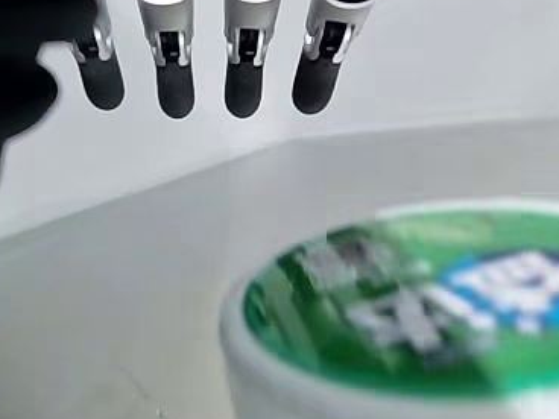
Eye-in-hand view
- Quick one: depth of point 424,348?
- Point 424,348 sits about 14.3 cm away.
- How far is point 176,20 from me, looking through this camera?
- Maybe 14.6 cm.
- Ranking point 353,0 and point 161,158 by distance from the camera, which comes out farther?
- Point 161,158 is further.
- What's the camera's distance to point 333,372?
- Somewhere near 13.0 cm.
- Distance between point 328,87 and point 424,348 please
- Around 8.9 cm, point to point.
- Guess how far point 328,87 is from the lens.
- It's 17.2 cm away.
